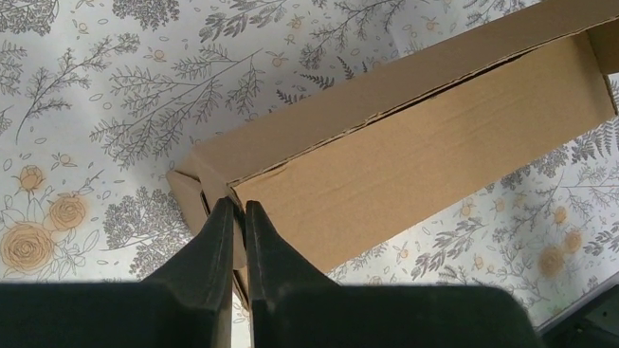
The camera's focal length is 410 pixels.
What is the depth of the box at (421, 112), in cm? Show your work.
Physical span ~ 8.0 cm
Opposite edges: (399, 60), (458, 199)
Span in pixels = sqrt((458 - 399)**2 + (199 - 60)**2) = 151 px
Depth = focal length * physical span / span in pixels = 410 * 8.0 / 151 = 21.7 cm
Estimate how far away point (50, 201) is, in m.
0.330
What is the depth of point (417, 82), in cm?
19.7
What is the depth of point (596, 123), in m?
0.243
